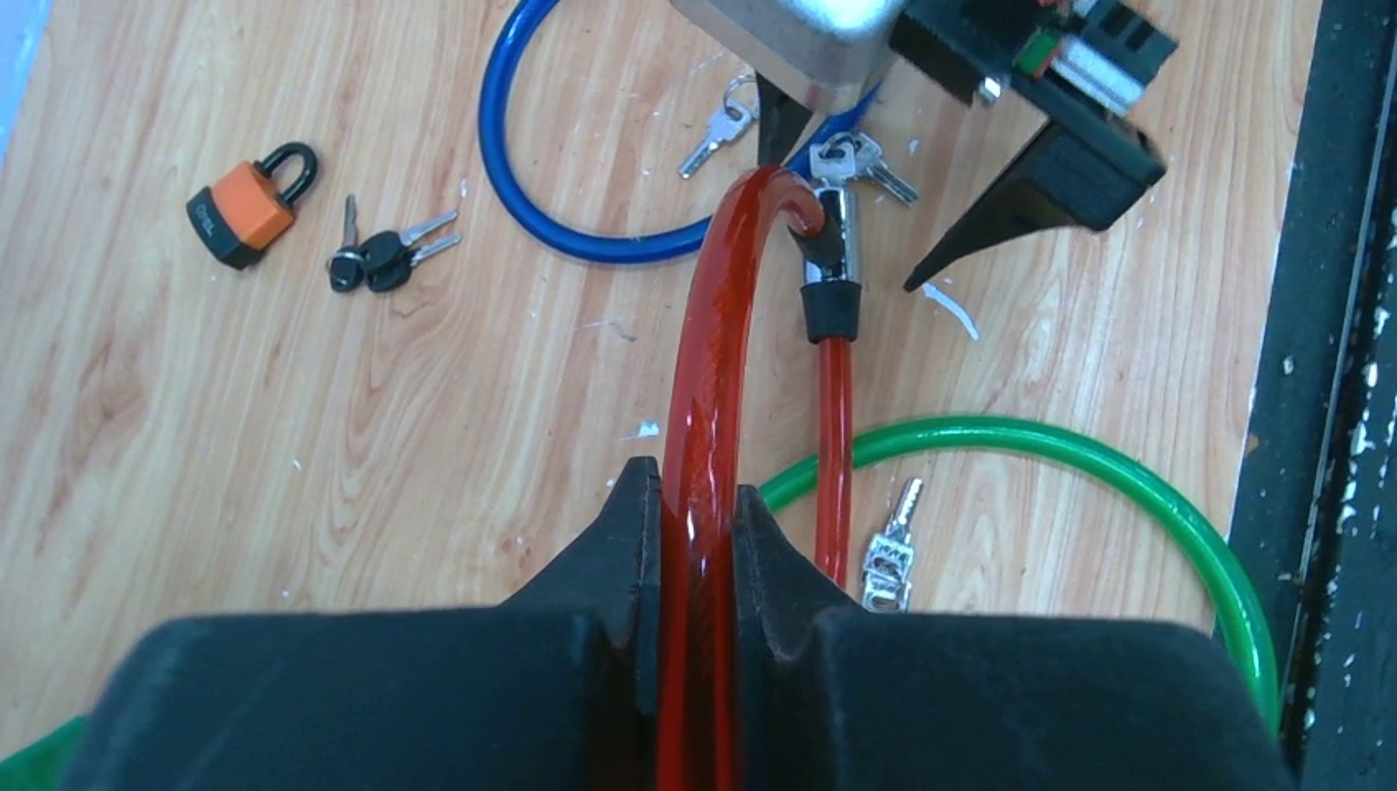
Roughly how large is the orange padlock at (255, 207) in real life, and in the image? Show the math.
True span ≈ 7.0 cm
Endpoints: (205, 242), (317, 164)
Apparent span = √((317 − 205)² + (242 − 164)²) = 136 px
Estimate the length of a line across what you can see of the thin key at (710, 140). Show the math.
True span ≈ 4.1 cm
Endpoints: (678, 173), (743, 107)
Apparent span = √((743 − 678)² + (173 − 107)²) = 93 px
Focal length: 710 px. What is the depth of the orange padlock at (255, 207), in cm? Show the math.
Distance = focal length × true span ÷ apparent span = 710 × 7.0 ÷ 136 = 36.5 cm
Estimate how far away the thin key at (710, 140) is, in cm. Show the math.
Distance = focal length × true span ÷ apparent span = 710 × 4.1 ÷ 93 = 31.3 cm
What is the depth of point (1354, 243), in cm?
25.8
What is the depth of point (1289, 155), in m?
0.261
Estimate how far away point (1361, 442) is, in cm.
24.4
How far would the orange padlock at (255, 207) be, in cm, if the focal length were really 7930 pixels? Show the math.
Distance = focal length × true span ÷ apparent span = 7930 × 7.0 ÷ 136 = 408.2 cm
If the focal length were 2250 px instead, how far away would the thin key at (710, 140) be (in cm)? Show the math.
Distance = focal length × true span ÷ apparent span = 2250 × 4.1 ÷ 93 = 99.2 cm
